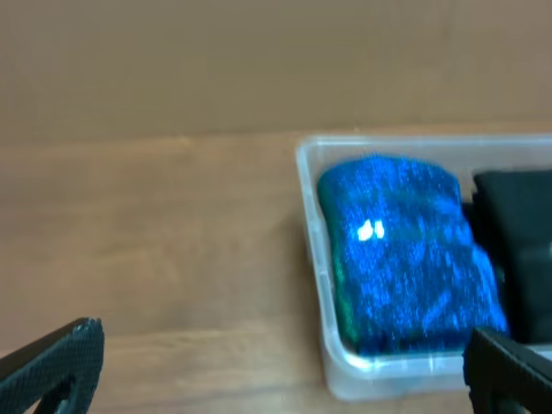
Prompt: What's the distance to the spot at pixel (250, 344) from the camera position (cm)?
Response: The camera is 42.4 centimetres from the spot at pixel (250, 344).

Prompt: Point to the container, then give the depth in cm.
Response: (442, 140), 46.6 centimetres

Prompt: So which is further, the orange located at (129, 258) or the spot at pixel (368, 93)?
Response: I don't see an orange.

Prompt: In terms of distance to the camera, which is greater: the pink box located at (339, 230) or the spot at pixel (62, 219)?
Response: I'd need a view that shows the pink box, and this one doesn't.

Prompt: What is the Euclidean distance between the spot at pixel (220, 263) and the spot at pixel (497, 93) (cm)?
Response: My estimate is 61.7 centimetres.

